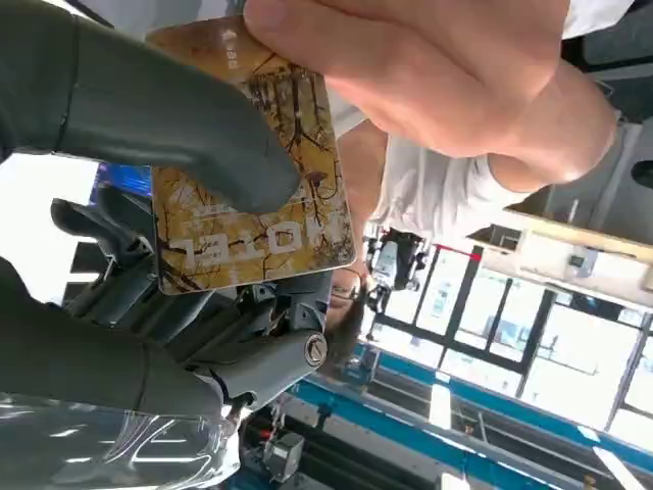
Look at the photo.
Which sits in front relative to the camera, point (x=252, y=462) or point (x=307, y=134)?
Point (x=307, y=134).
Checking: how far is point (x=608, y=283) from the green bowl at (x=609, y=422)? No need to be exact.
This image doesn't seem to have a green bowl in it.
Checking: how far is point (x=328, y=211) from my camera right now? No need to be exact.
Roughly 5 inches.
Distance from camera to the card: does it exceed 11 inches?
No.
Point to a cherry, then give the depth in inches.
This photo doesn't show any cherry.
